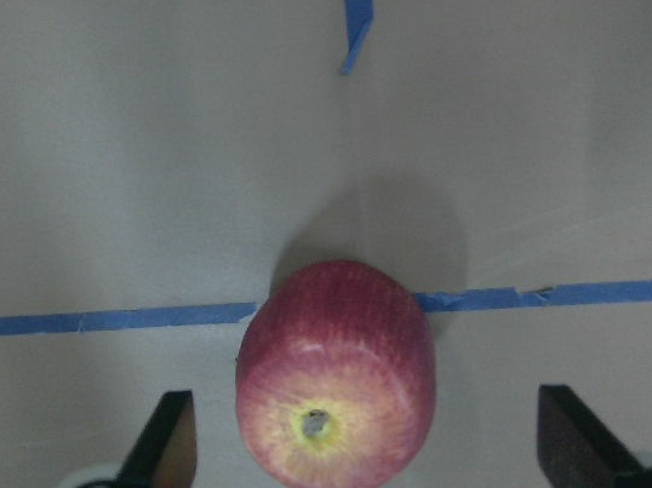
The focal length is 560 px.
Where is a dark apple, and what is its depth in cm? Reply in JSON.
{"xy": [336, 373], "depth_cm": 18.1}
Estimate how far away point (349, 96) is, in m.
0.211
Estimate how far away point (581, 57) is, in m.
0.199
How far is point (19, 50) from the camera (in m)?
0.216
